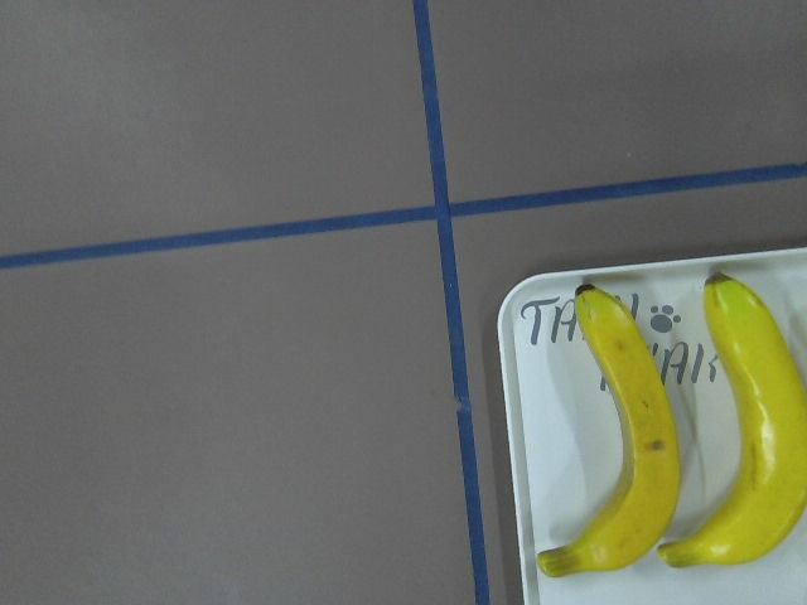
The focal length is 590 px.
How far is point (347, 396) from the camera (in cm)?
42.0
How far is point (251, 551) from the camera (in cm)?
43.0
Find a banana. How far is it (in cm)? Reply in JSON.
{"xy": [760, 511], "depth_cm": 36.4}
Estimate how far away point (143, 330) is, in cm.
43.5
